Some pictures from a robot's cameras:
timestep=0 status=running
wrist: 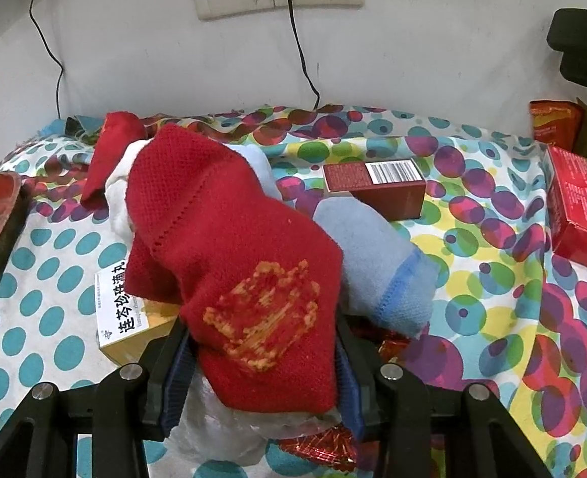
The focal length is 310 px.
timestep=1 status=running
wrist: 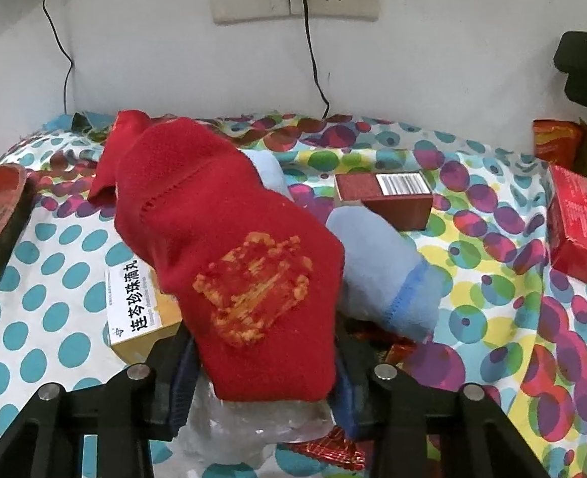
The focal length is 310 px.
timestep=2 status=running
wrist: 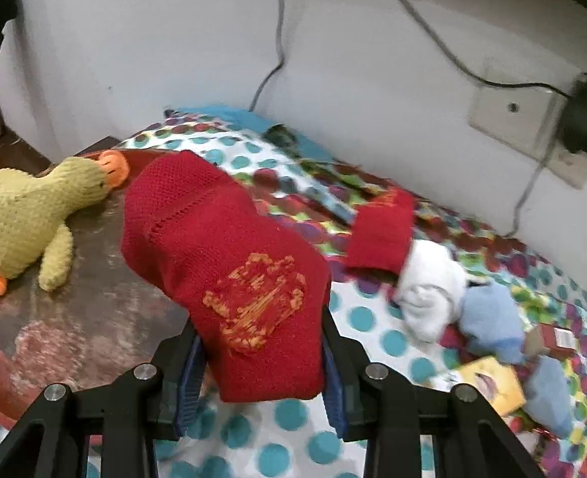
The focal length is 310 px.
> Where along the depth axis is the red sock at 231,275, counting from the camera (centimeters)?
9.6 cm
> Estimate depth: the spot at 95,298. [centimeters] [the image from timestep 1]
16.8 cm
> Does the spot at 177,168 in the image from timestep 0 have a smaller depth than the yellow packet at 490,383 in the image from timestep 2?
yes
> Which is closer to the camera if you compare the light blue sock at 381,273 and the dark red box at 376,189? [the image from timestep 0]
the light blue sock
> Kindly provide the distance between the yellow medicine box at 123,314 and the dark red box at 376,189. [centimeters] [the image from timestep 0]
14.9 cm
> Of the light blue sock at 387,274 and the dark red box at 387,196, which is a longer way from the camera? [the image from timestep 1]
the dark red box
